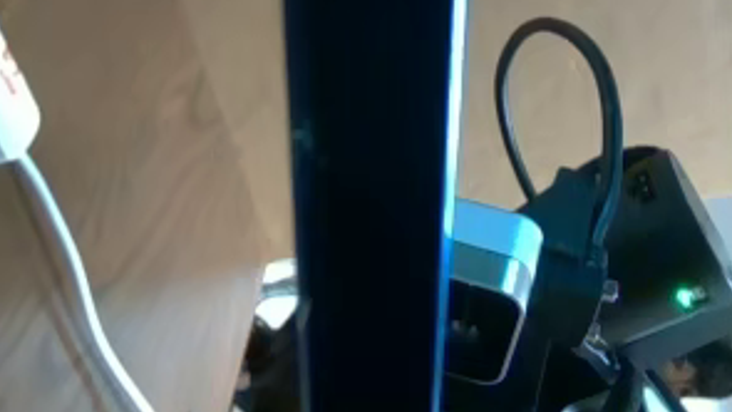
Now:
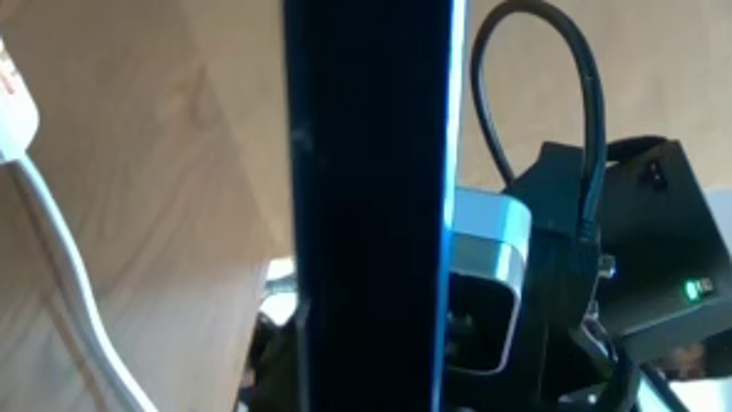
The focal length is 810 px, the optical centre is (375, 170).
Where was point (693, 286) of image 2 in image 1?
[686, 294]
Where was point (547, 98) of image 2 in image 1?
[543, 105]
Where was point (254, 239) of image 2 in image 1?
[251, 242]
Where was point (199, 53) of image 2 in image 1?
[199, 55]
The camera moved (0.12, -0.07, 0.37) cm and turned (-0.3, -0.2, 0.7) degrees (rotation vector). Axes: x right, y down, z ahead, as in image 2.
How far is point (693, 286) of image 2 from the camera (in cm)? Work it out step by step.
Match in image 1: (686, 294)
Lens distortion: small
Corrected for the turn = (686, 294) rotated by (0.3, 0.2, -0.7) degrees = (690, 286)
Shift in x = 690 − 693 = -3 px, too small to triangulate
Estimated depth ≈ 25.8 cm
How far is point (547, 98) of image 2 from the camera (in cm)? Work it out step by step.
Match in image 1: (543, 105)
Lens distortion: small
Corrected for the turn = (543, 105) rotated by (0.3, 0.2, -0.7) degrees = (545, 99)
Shift in x = 545 − 547 = -2 px, too small to triangulate
Estimated depth ≈ 92.5 cm
